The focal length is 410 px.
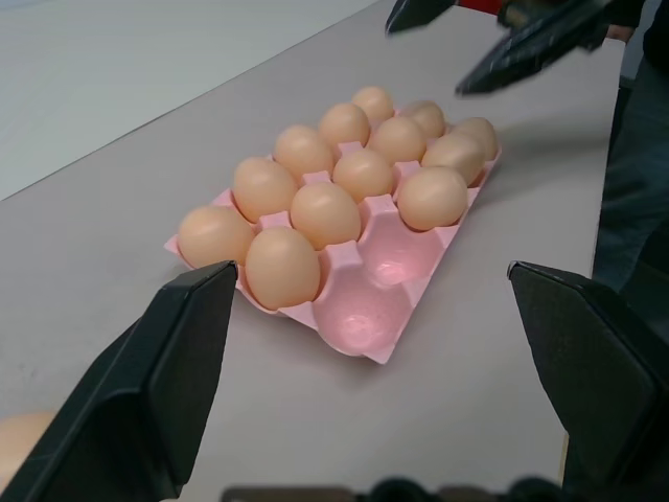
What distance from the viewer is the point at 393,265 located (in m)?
0.25

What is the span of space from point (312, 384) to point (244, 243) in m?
0.08

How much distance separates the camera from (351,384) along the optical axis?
20.0 cm

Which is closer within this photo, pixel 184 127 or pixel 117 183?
pixel 117 183

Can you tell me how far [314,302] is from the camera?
206 mm

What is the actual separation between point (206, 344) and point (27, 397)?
165mm

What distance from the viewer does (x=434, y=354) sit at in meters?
0.21

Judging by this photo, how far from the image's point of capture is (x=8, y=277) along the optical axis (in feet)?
0.77

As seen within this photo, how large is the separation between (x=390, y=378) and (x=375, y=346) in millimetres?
19

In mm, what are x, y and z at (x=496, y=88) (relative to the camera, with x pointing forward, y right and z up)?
(211, 84, 86)

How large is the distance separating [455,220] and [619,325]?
17.5 cm

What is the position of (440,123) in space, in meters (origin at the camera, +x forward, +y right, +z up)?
(0.317, 0.082, 0.101)

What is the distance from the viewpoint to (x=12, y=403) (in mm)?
184

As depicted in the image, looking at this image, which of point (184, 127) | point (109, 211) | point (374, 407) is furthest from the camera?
point (184, 127)

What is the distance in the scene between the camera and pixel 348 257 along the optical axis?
0.21 meters

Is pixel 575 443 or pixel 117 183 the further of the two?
pixel 117 183

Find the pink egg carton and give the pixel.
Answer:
[401, 273]

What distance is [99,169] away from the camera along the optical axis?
1.009 ft
